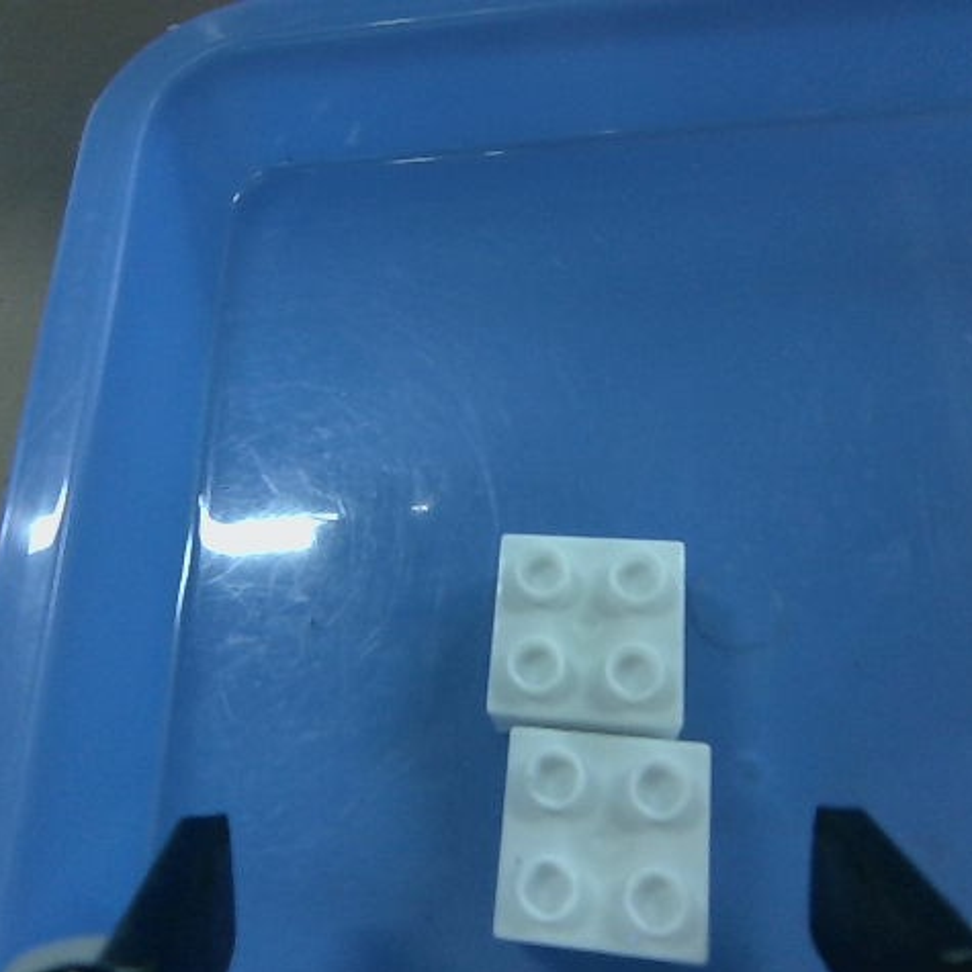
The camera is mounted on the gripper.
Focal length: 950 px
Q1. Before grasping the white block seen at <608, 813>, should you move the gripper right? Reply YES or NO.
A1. YES.

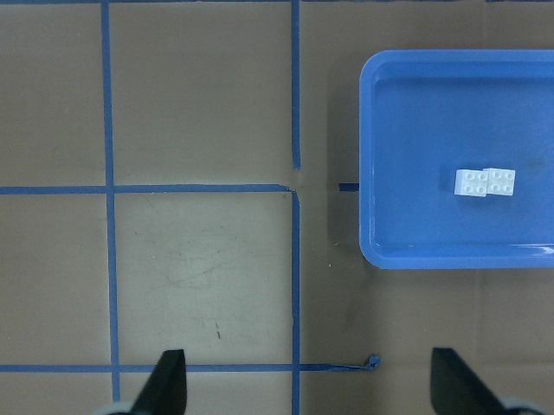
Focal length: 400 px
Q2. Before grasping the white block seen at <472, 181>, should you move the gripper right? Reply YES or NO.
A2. YES.

